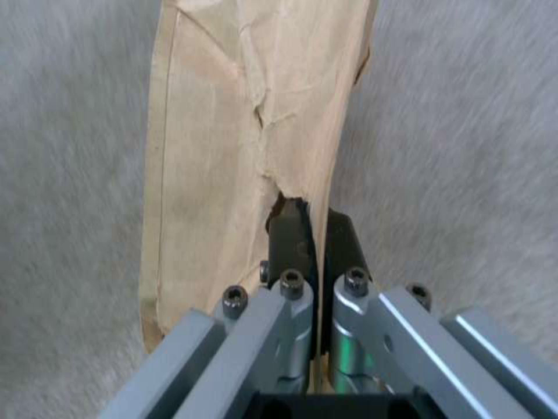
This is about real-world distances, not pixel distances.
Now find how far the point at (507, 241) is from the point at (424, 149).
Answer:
0.065 m.
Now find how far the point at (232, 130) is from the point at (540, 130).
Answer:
0.202 m.
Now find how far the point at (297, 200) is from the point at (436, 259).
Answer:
0.102 m.
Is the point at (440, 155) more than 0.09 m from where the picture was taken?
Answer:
Yes.
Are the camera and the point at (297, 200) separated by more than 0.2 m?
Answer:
No.
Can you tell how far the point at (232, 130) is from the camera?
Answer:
0.186 m.
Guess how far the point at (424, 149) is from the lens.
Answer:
0.192 m.
